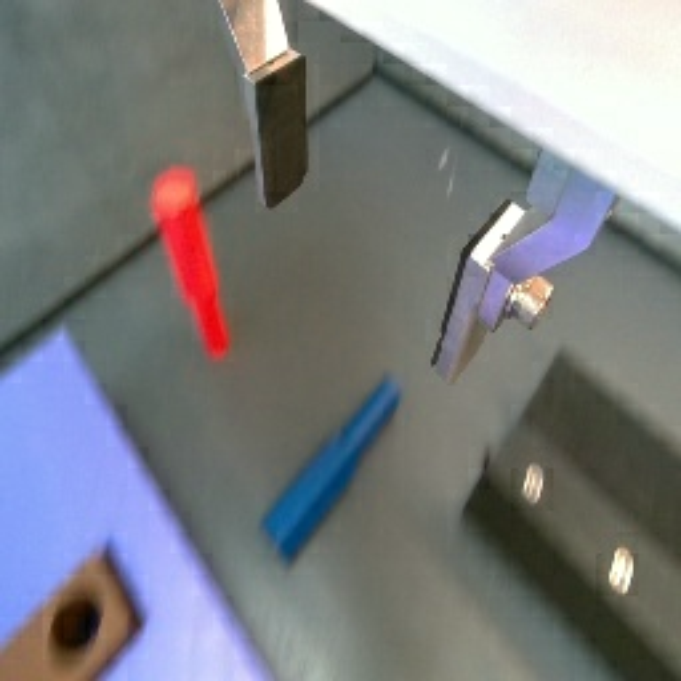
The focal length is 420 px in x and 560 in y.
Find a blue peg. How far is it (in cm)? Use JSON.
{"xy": [331, 472], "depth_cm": 22.7}
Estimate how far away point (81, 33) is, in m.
0.298
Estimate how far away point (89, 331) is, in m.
0.298
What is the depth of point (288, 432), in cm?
26.1
